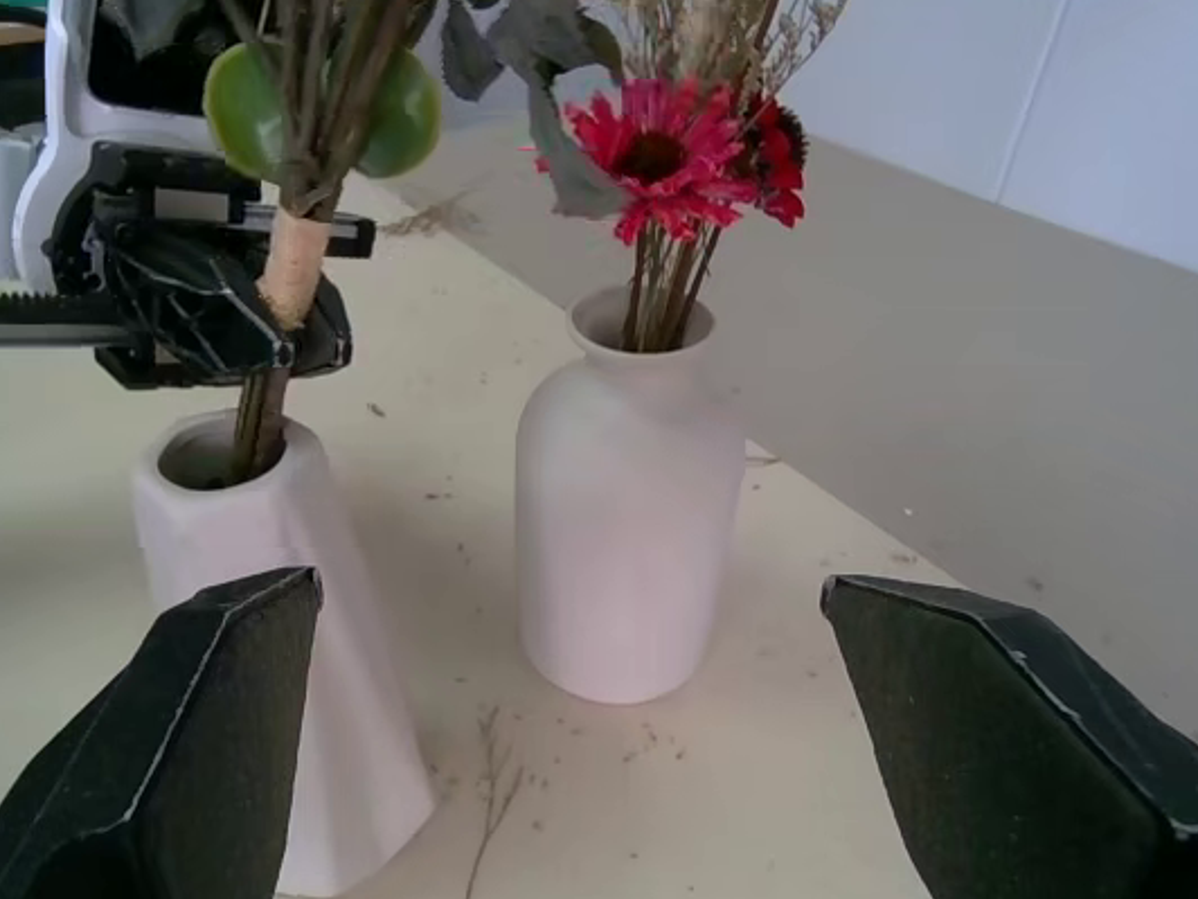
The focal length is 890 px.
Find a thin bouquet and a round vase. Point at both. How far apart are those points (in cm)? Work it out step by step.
Thin bouquet: pixel (674, 161), depth ≈ 24.2 cm
Round vase: pixel (629, 526), depth ≈ 27.9 cm
Gap across the image ≈ 10.0 cm
Depth gap = 27.9 - 24.2 = 3.7 cm
Distance = sqrt(gap across the image^2 + depth gap^2) = sqrt(10.0^2 + 3.7^2) = 10.7 cm
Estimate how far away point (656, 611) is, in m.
0.30
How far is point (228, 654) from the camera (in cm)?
7.5
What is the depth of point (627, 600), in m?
0.30
